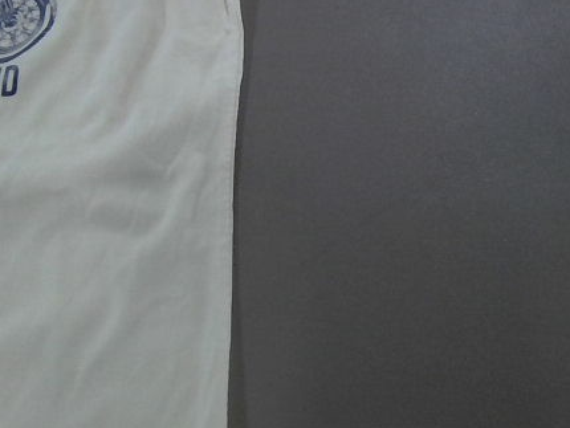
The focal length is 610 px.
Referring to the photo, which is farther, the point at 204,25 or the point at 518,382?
the point at 204,25

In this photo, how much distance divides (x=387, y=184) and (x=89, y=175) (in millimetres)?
139

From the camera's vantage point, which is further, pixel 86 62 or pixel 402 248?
pixel 86 62

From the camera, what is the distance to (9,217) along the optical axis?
296 mm

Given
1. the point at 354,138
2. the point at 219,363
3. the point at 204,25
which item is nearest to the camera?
the point at 219,363

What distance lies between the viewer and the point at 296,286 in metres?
0.266

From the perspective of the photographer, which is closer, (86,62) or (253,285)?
(253,285)

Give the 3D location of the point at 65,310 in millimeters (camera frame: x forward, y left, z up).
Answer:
(279, 94, -42)

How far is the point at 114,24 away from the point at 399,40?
148 mm

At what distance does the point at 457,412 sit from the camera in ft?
0.790

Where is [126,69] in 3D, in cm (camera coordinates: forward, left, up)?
(31.3, 7.9, 7.3)

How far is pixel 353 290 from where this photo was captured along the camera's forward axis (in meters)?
0.262

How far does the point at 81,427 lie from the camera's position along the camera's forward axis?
0.862 ft

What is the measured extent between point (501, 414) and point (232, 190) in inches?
5.83

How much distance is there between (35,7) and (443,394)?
283 millimetres

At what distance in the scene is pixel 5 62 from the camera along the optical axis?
324 mm

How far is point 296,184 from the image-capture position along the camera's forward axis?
28.1 cm

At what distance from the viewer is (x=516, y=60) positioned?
28.0 centimetres

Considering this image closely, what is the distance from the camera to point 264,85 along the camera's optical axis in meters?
0.299

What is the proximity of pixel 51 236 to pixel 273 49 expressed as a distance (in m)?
0.137

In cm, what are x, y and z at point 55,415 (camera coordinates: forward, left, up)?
(26.6, 9.3, -8.2)

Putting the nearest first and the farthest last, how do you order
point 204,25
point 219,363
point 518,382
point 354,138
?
point 518,382 < point 219,363 < point 354,138 < point 204,25

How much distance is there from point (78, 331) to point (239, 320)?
69 millimetres
